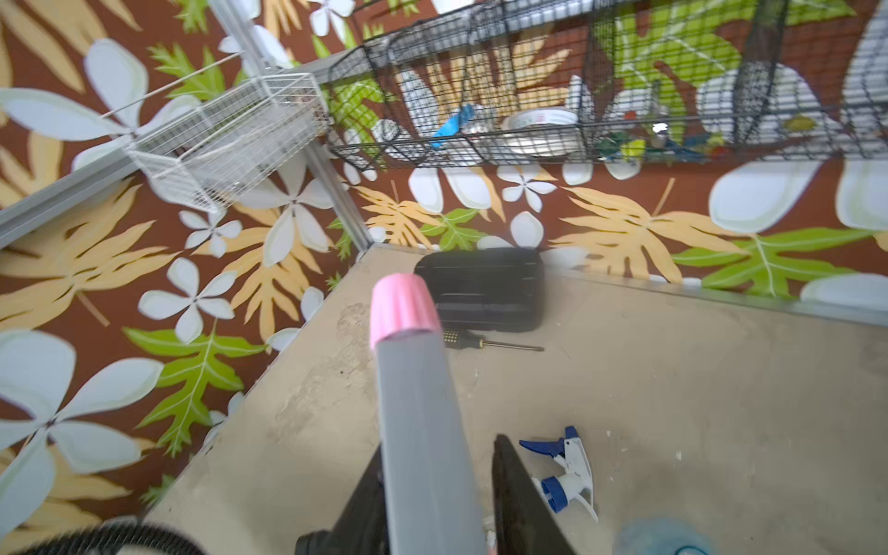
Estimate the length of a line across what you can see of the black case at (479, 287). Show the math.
Actual size ≈ 13.8 cm
Edge pixels: (479, 250), (479, 329)
Apparent size = 329 - 250 = 79 px
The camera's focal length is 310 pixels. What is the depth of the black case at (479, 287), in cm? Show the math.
Depth = focal length · actual size / apparent size = 310 · 13.8 / 79 = 54.2 cm
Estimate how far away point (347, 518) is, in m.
0.07
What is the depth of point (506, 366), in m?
0.49
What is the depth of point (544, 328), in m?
0.52
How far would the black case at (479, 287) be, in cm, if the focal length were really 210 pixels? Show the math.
Depth = focal length · actual size / apparent size = 210 · 13.8 / 79 = 36.7 cm
